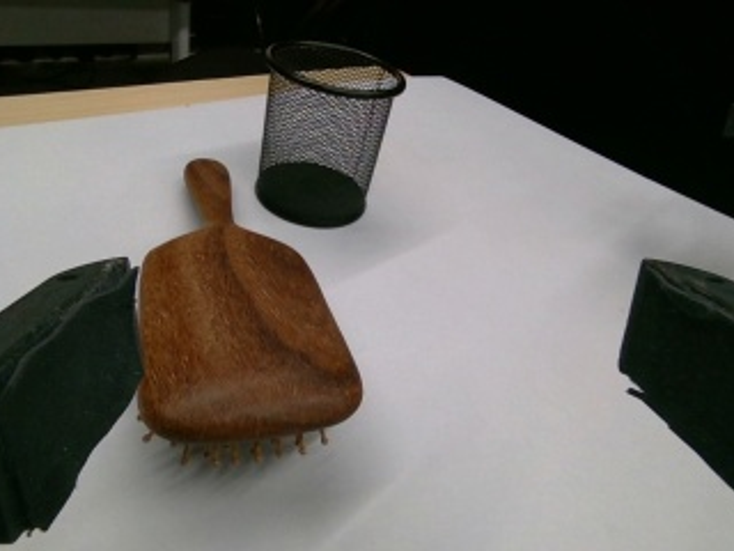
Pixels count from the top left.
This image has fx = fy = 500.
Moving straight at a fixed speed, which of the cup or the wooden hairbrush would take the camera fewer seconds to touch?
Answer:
the wooden hairbrush
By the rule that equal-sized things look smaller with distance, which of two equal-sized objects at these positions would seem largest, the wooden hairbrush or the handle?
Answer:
the wooden hairbrush
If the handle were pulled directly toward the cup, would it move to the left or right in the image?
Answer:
right
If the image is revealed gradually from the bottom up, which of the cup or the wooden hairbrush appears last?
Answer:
the cup
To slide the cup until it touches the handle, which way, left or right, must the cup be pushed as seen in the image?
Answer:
left
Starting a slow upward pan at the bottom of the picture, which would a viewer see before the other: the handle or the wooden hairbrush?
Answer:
the wooden hairbrush
